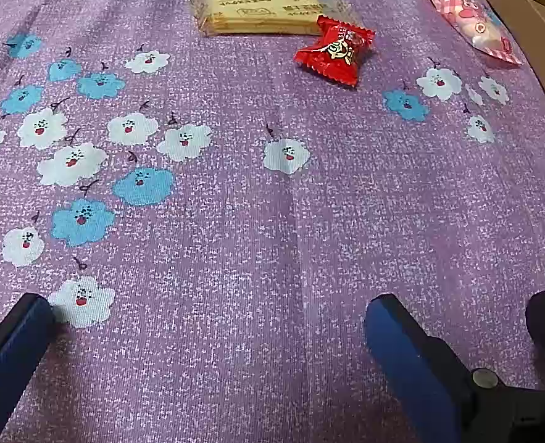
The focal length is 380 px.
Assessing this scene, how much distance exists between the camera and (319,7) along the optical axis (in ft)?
0.626

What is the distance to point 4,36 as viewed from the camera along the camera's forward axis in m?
0.163

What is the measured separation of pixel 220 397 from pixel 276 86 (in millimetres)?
131

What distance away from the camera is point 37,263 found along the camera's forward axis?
0.365ft

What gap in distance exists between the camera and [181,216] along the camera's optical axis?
0.422 ft

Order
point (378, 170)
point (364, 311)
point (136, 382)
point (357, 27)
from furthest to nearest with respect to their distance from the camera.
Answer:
point (357, 27) → point (378, 170) → point (364, 311) → point (136, 382)

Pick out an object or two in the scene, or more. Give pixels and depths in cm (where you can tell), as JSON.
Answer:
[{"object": "tan biscuit pack", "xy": [267, 11], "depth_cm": 18.1}, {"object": "pink wrapped cake", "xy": [471, 23], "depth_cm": 20.4}, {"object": "red candy", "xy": [335, 51], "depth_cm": 16.9}, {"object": "cardboard tray", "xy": [542, 70]}]

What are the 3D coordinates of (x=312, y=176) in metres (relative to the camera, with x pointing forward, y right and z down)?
(0.145, 0.015, -0.017)

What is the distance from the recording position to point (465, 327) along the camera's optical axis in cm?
12.3

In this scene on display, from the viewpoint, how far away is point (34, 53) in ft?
0.521

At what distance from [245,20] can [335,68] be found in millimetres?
55

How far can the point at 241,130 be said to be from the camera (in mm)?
151

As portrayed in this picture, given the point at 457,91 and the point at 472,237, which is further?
the point at 457,91

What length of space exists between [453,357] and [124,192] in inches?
4.67

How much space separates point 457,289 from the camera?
130 mm

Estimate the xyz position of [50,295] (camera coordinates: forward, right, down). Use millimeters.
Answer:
(107, -71, 26)

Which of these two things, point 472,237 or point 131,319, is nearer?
point 131,319

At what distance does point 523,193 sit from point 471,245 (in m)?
0.051
